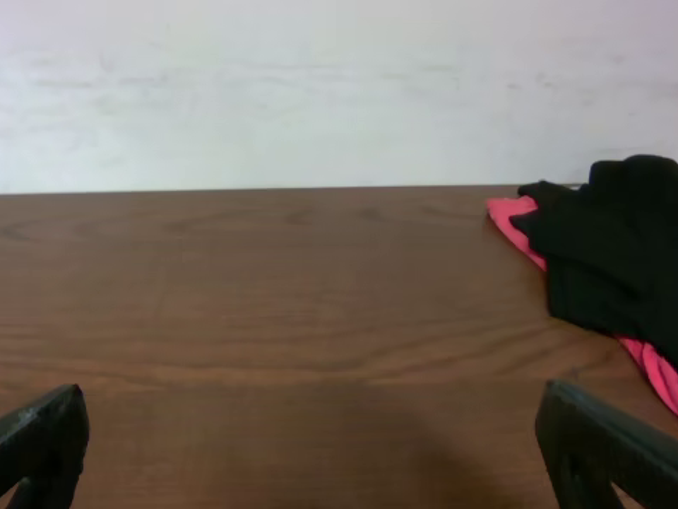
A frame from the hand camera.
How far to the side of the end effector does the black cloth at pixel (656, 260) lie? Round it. 29 centimetres right
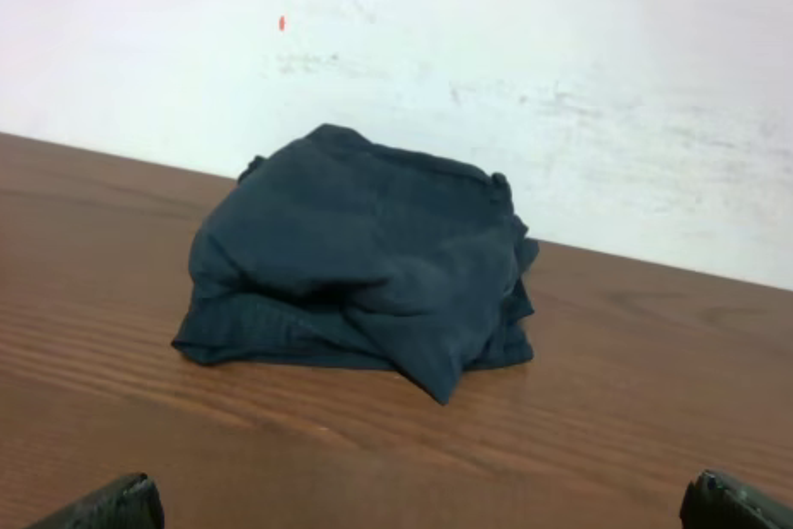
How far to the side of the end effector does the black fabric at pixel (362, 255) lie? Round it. 4 centimetres left
